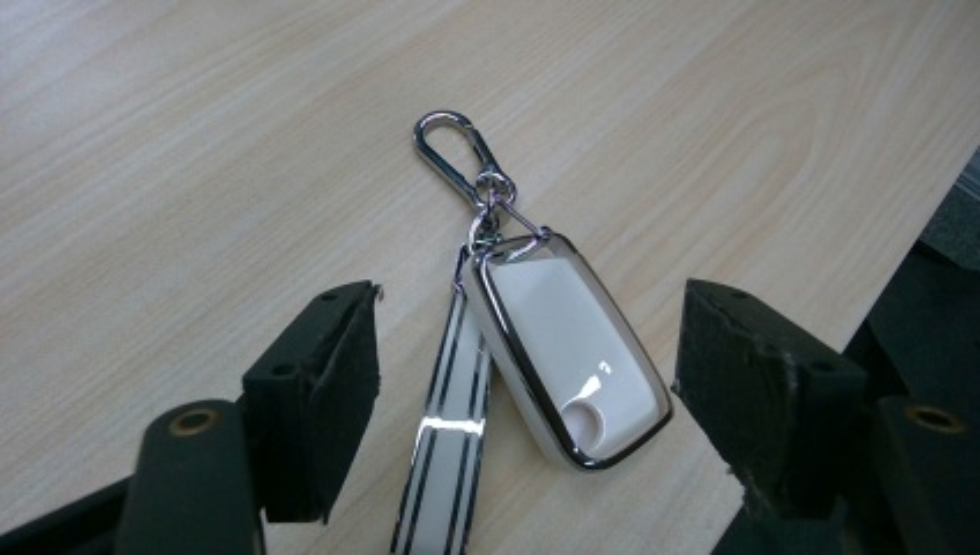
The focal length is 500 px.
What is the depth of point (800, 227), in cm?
18.3
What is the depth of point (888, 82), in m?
0.217
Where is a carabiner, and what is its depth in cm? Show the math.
Position in the image: (491, 179)
Edge pixels: (424, 116), (512, 205)
Size in the image = sqrt((512 - 424)^2 + (205 - 116)^2) = 125 px
Actual size: about 4.5 cm
Distance from the camera = focal length * actual size / size in the image = 500 * 4.5 / 125 = 18.0 cm
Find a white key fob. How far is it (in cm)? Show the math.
Position in the image: (583, 380)
Edge pixels: (508, 241), (624, 457)
Size in the image = sqrt((624 - 508)^2 + (457 - 241)^2) = 245 px
Actual size: about 6.6 cm
Distance from the camera = focal length * actual size / size in the image = 500 * 6.6 / 245 = 13.5 cm
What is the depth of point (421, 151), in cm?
17.1
